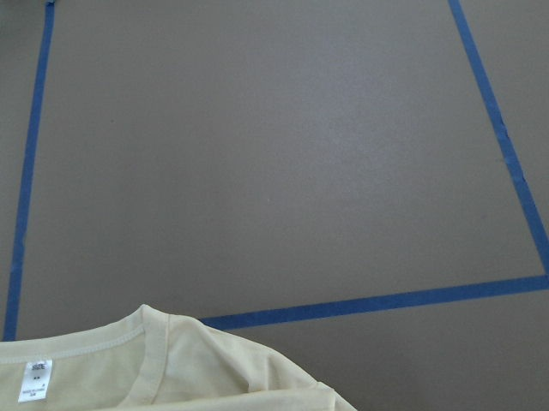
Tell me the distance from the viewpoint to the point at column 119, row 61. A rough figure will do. Looks like 38 cm.
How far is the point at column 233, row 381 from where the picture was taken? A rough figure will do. Maybe 27 cm.
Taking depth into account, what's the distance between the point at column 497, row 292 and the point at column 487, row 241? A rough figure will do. They're about 4 cm apart.
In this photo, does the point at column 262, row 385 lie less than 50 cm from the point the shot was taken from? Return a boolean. true
